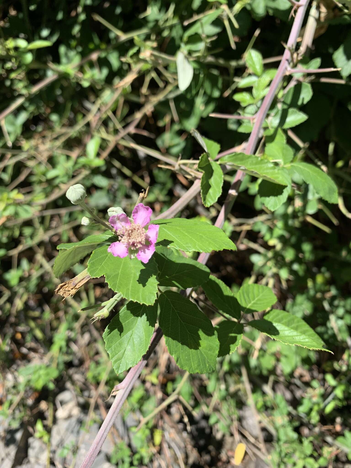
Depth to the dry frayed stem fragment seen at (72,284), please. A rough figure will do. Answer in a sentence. It's about 20 centimeters away.
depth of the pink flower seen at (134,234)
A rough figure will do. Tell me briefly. Maybe 19 centimeters.
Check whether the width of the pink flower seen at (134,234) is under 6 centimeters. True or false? true
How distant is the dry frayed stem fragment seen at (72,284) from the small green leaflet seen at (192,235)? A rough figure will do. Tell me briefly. Somewhere around 6 centimeters.
